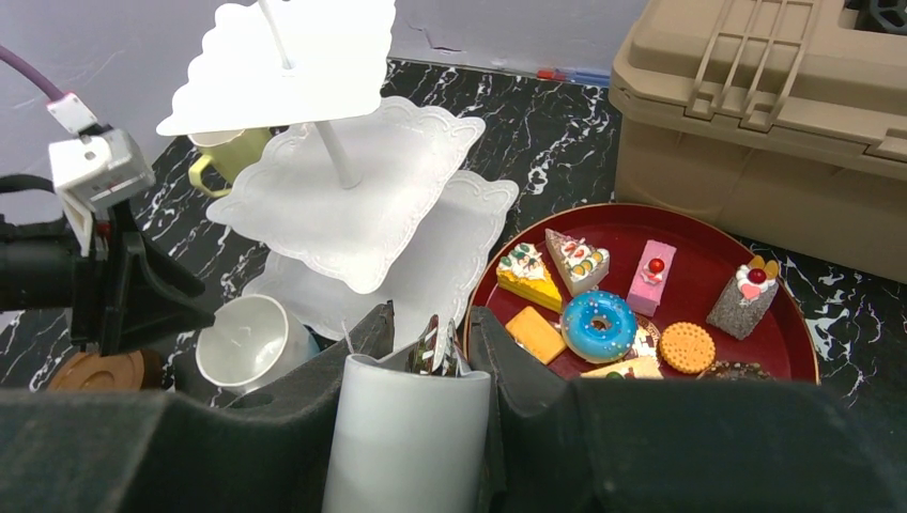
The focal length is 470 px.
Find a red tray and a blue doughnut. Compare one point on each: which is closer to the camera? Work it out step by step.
Red tray: pixel (615, 227), depth ≈ 50.4 cm
Blue doughnut: pixel (602, 346), depth ≈ 41.2 cm
Compare the depths: 41.2 < 50.4
Answer: blue doughnut
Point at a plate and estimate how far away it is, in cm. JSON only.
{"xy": [435, 271], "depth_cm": 50.9}
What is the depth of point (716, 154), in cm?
39.6
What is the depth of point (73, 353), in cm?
53.9
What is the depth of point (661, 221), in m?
0.487
